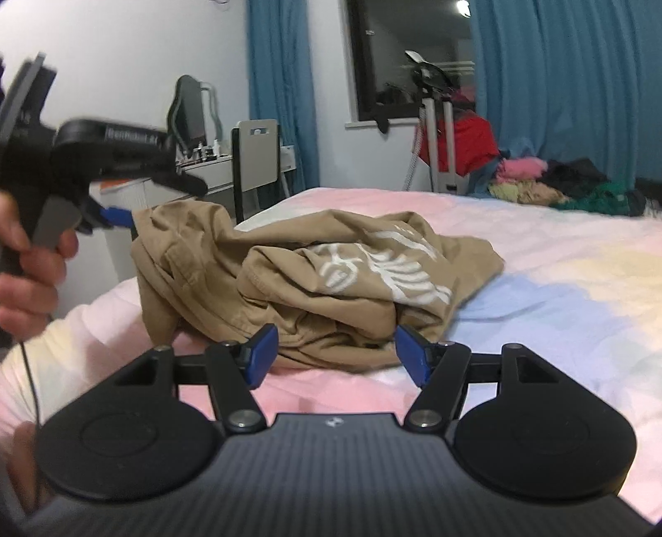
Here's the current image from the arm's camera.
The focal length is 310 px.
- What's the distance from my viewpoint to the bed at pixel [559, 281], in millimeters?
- 313 mm
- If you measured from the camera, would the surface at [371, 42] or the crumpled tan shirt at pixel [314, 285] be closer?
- the crumpled tan shirt at pixel [314, 285]
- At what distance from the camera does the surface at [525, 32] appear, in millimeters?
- 961 mm
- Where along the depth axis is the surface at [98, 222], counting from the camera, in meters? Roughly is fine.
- 0.20 m
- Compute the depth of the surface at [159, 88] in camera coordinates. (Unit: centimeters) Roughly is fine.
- 129 cm
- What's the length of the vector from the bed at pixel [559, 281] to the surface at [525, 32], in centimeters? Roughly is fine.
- 154 cm
